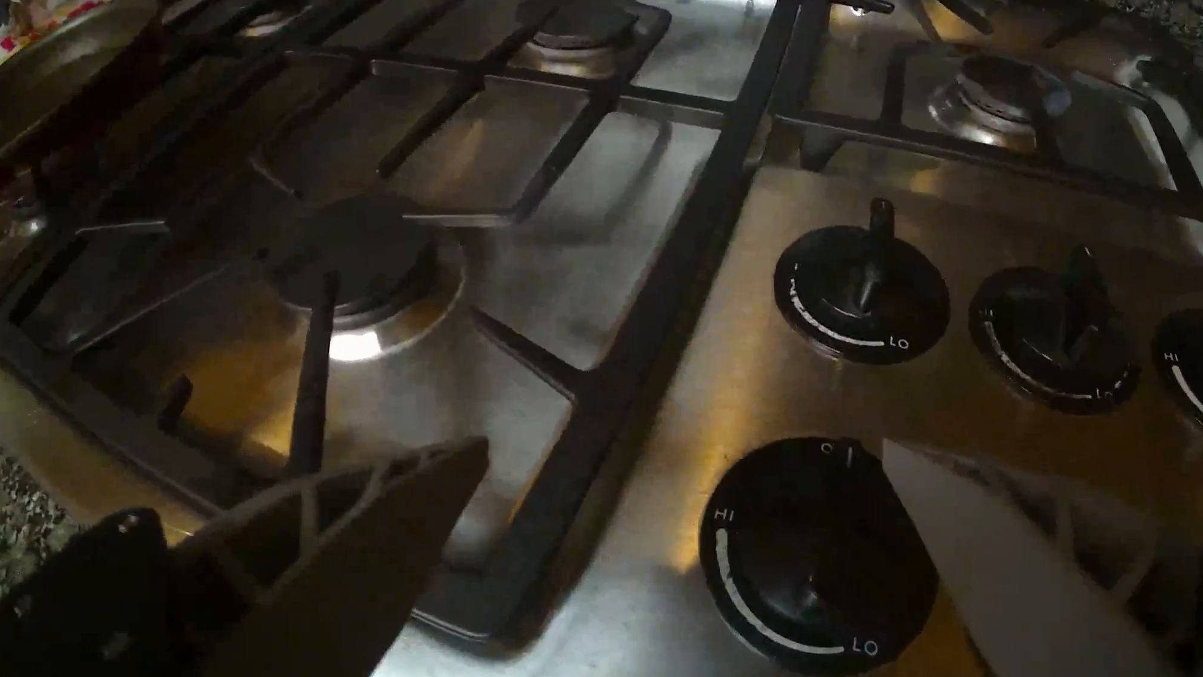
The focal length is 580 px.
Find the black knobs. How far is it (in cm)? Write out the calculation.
Pixel: (815, 565)
Endpoints: (757, 448), (868, 671)
Apparent size = √((868 − 757)² + (671 − 448)²) = 249 px
Physical size ≈ 6.8 cm
Depth = focal length × physical size / apparent size = 580 × 6.8 / 249 = 15.8 cm
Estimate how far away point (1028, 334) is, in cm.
20.4
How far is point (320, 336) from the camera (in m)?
0.19
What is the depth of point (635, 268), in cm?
24.5
